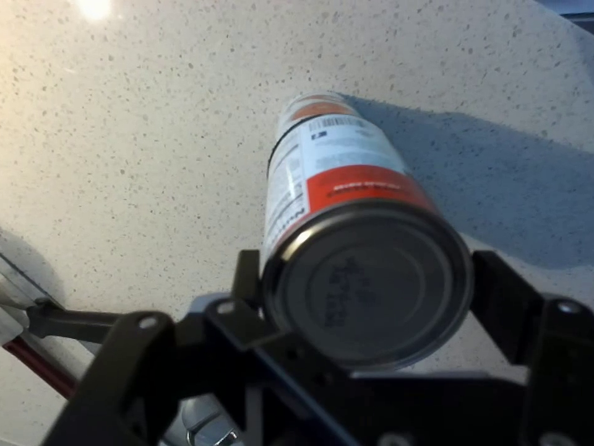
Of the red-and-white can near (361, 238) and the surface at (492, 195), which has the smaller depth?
The red-and-white can near (361, 238), I think.
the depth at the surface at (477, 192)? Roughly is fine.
Maybe 0.40 meters.
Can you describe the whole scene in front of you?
A can with a red and white label is held between black gripper fingers, with its metal end facing the camera. Another object with an orange-red and white look is partly visible behind it. They are over a pale speckled surface, with a bluish shadow to the right.
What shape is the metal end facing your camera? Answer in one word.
Round
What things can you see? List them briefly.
Labelled can, partly hidden object behind it, speckled surface, black gripper
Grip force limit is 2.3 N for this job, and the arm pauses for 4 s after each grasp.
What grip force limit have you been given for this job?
2.3 N
